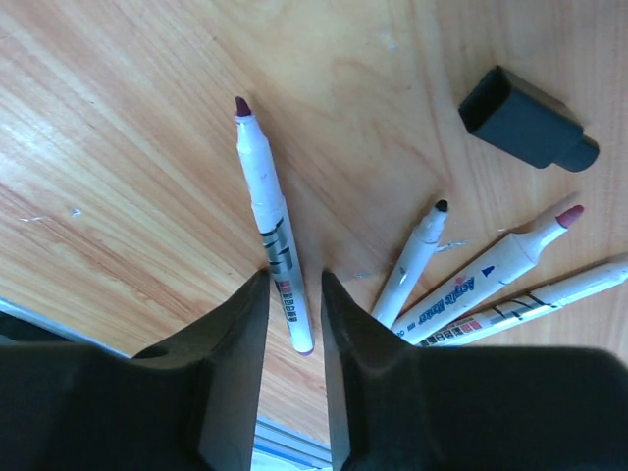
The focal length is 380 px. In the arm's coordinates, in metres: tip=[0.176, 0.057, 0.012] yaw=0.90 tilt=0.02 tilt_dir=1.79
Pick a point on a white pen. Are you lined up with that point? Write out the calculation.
White pen: pixel (269, 208)
Where the gripper would land: (294, 283)
Error right in the picture ≈ -0.005 m
Error up in the picture ≈ 0.048 m
Picture right, in the arm's axes = (cos(yaw), sin(yaw)) = (cos(0.90), sin(0.90)) = (0.622, 0.783)
Picture up, in the arm's axes = (-sin(yaw), cos(yaw)) = (-0.783, 0.622)
Move = error right · picture right + error up · picture up = -0.005 · (0.622, 0.783) + 0.048 · (-0.783, 0.622) = (-0.041, 0.026) m
New position = tip + move = (0.176, 0.057) + (-0.041, 0.026) = (0.135, 0.083) m
Length of the move = √((-0.041)² + 0.026²) = 0.049 m
Lined up (within 0.02 m)? 0.049 ≥ 0.02, so no
